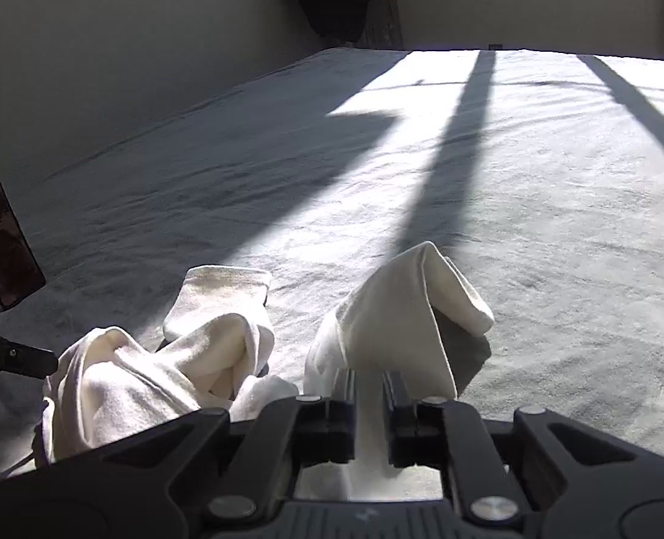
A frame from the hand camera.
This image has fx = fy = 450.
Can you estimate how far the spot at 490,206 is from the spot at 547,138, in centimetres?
Approximately 23.6 centimetres.
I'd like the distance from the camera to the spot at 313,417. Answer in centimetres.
Approximately 9.8 centimetres.
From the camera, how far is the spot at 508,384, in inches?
Approximately 9.4 inches.
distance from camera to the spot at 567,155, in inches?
Approximately 19.5 inches.
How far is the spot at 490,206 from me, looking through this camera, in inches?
Approximately 16.3 inches.
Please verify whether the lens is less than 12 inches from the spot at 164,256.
No.
